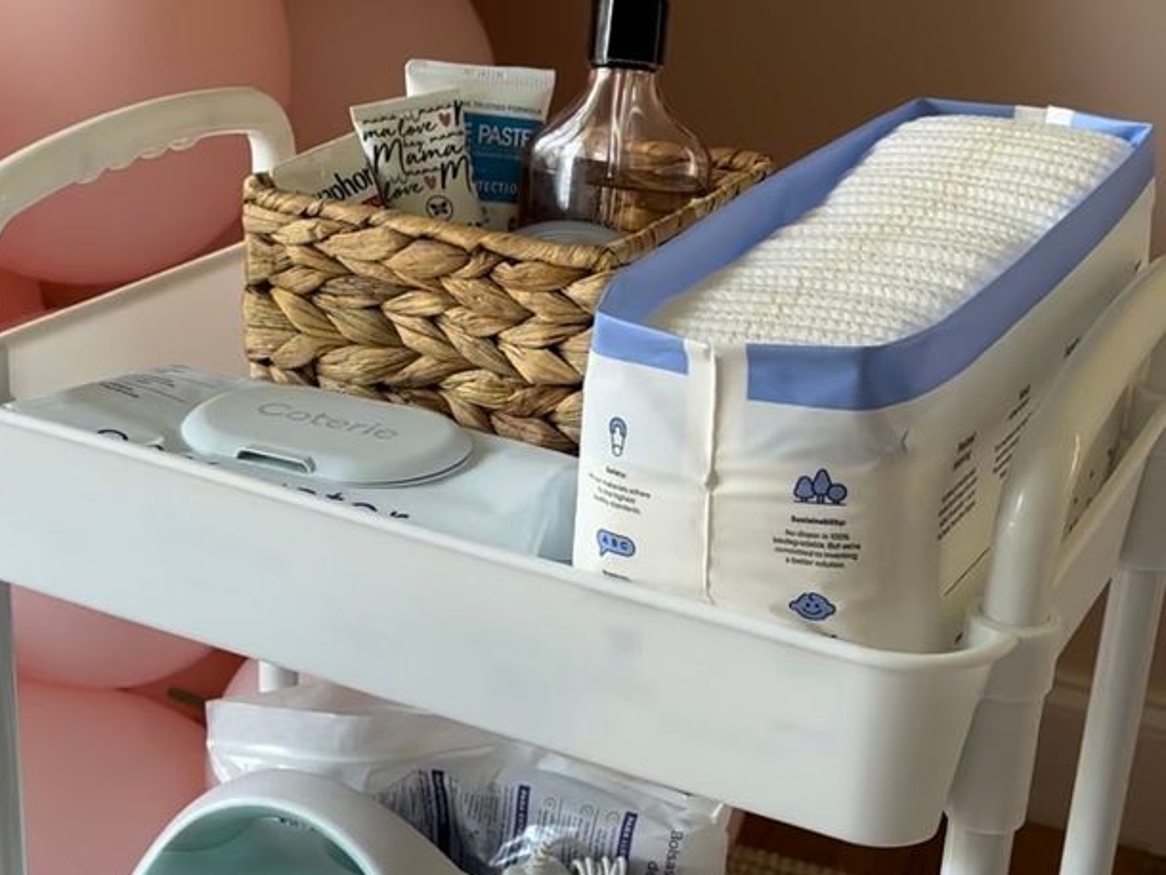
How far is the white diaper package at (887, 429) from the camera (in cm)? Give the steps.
Edges: (607, 284), (1128, 284)
Actual size ≈ 15.6 cm
Size in the image = 1128 − 607 = 521 px
Focal length ≈ 1850 px
Depth = focal length × actual size ÷ size in the image = 1850 × 15.6 ÷ 521 = 55.4 cm
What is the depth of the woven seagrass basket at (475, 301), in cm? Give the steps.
Edges: (244, 199), (773, 169)
Actual size ≈ 19.7 cm
Size in the image = √((773 − 244)² + (199 − 169)²) = 530 px
Depth = focal length × actual size ÷ size in the image = 1850 × 19.7 ÷ 530 = 68.8 cm
